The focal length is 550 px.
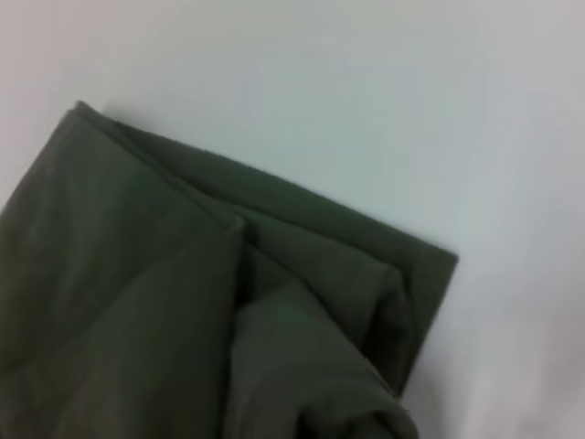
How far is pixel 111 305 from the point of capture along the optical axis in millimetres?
265

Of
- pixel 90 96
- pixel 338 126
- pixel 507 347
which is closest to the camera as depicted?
pixel 507 347

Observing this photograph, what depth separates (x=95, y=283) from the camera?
0.269m

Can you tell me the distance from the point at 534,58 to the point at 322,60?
10.9cm

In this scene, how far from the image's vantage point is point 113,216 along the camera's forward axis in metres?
0.274

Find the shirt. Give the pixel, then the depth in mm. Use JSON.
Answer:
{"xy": [183, 302], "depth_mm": 249}

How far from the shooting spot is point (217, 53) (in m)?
0.332

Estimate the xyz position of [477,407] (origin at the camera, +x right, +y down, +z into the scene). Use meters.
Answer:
(0.076, 0.079, 0.238)

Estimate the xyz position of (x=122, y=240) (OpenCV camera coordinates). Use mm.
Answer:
(-85, 10, 270)

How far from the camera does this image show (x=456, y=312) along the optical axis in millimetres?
249

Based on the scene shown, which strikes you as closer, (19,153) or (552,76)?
(552,76)

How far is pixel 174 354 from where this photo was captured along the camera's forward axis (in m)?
0.240

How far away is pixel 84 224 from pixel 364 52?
173mm

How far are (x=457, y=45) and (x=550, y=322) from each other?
0.475 ft

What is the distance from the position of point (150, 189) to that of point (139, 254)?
0.106 ft

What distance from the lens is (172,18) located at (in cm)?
34.8

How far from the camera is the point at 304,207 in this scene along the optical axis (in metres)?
0.279
